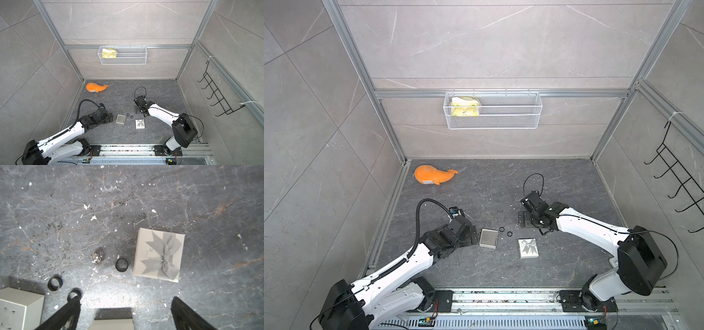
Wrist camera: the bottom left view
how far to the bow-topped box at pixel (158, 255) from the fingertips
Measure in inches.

3.4

